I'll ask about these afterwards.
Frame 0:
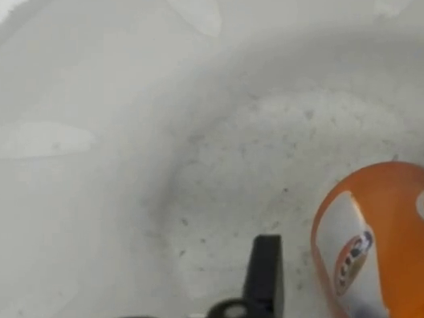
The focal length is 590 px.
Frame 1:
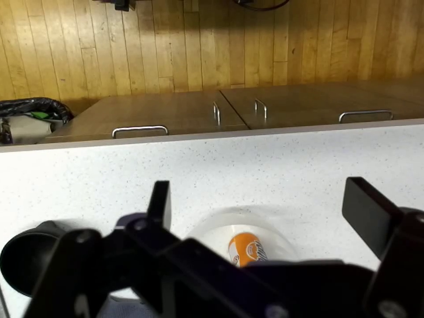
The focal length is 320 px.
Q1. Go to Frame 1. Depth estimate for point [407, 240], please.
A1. It's 10.2 centimetres away.

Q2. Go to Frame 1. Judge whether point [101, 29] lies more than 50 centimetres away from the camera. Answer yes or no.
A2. Yes

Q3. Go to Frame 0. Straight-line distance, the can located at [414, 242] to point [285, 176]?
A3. About 6.8 centimetres.

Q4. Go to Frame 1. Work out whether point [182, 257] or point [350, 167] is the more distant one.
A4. Point [350, 167] is farther.

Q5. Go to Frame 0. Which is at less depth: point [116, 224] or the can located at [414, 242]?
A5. The can located at [414, 242] is the nearer one.

